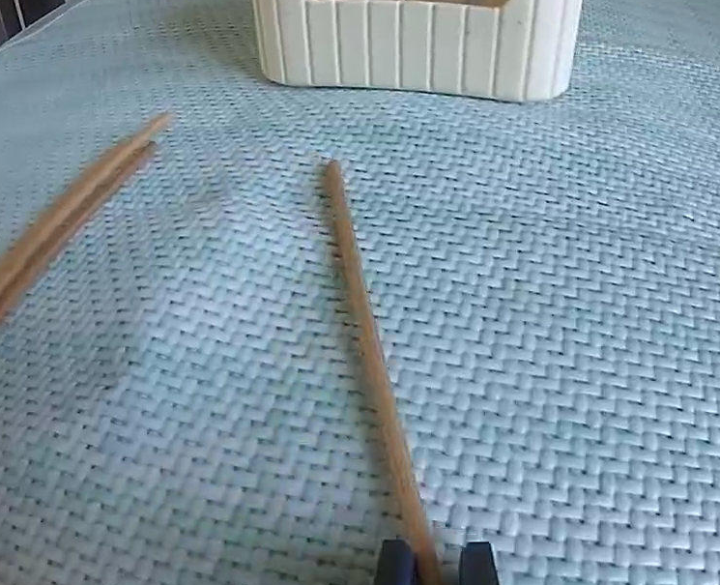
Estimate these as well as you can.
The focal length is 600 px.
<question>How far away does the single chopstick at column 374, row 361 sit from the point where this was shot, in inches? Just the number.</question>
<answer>6.4</answer>
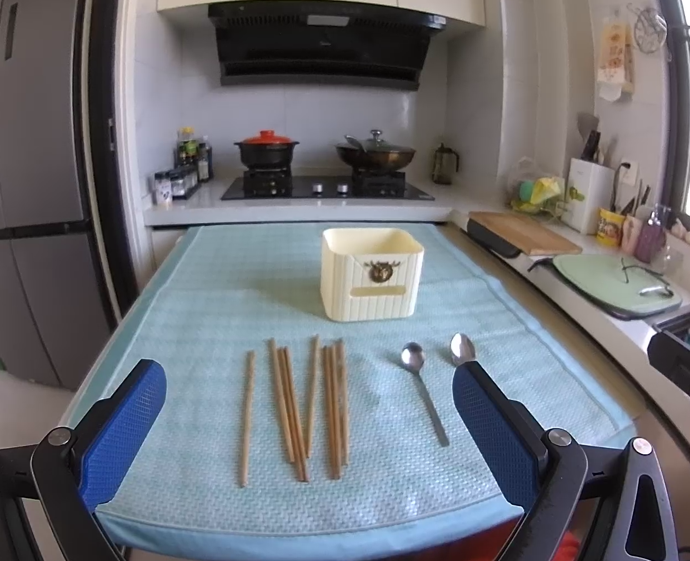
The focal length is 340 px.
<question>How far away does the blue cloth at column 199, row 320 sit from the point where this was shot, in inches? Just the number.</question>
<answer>21.9</answer>
